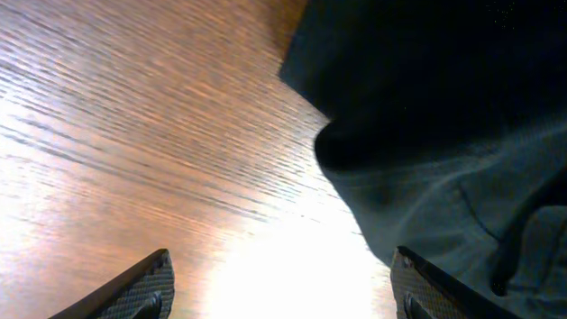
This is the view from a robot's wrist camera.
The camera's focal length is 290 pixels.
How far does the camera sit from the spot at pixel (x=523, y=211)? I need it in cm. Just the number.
13.3

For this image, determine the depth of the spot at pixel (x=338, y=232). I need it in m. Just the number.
0.165

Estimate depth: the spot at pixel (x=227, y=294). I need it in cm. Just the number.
20.1

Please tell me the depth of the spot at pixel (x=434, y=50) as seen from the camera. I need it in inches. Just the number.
3.6

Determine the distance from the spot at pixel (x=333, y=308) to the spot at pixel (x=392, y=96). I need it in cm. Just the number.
18.3

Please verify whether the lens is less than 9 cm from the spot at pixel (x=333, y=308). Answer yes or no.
No.

